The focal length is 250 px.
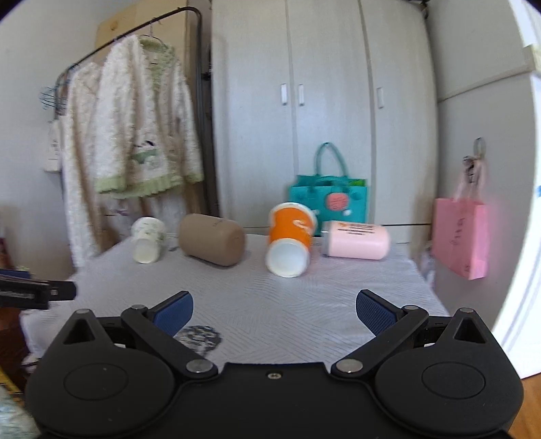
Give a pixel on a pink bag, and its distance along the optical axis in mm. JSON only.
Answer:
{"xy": [461, 237], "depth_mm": 710}

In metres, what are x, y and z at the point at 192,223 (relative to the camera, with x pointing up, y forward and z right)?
(-0.005, 0.404, -0.127)

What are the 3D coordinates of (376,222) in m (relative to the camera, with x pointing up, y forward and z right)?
(-0.009, 1.096, 0.485)

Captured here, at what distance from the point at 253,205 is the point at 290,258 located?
78.1cm

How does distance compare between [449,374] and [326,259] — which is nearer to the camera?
[449,374]

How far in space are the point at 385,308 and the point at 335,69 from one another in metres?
1.10

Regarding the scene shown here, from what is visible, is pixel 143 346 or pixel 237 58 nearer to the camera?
pixel 143 346

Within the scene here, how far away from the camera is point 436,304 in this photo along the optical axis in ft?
0.87

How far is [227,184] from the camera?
1100mm

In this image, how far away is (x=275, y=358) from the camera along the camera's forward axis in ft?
0.68

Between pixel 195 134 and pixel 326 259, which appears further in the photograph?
pixel 195 134

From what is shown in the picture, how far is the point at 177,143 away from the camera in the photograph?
38.44 inches

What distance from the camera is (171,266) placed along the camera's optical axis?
0.40 m

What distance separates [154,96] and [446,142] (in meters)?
1.23

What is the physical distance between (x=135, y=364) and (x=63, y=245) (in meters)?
1.59

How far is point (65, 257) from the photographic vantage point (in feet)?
3.68

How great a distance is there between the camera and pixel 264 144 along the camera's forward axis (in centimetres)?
104.2

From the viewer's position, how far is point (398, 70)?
89.4 centimetres
